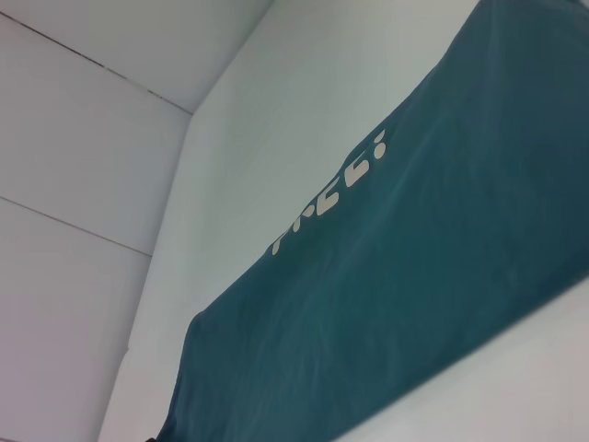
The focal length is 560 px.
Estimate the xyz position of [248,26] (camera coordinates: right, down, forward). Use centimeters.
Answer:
(-10.3, -39.6, 112.9)

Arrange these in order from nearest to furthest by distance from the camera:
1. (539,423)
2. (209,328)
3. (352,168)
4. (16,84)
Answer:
(539,423)
(352,168)
(209,328)
(16,84)

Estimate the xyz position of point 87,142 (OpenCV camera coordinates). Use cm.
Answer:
(-43.4, -16.5, 114.9)

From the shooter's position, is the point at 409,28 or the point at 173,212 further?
the point at 173,212

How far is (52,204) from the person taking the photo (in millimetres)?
1056

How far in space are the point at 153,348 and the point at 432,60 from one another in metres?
0.601

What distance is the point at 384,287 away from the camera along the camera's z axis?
40.3 cm

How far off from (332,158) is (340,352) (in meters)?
0.221

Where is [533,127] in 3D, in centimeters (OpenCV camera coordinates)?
(13.9, -5.7, 33.5)

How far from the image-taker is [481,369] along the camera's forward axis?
0.299m

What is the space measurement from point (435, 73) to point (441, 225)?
0.144 metres

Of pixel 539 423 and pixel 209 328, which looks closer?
pixel 539 423

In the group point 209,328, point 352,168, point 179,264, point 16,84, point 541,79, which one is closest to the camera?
point 541,79

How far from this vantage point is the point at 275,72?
884 millimetres

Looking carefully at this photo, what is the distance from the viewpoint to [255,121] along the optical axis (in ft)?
2.857

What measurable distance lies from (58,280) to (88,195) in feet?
0.610

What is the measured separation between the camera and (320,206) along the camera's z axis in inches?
21.47

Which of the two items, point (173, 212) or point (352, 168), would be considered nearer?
point (352, 168)

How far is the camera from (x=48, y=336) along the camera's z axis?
95.5 cm

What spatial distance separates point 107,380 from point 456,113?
0.803 metres

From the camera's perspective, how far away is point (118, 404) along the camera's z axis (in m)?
0.892

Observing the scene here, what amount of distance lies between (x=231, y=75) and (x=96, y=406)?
26.67 inches

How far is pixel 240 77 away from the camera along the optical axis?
1072 mm
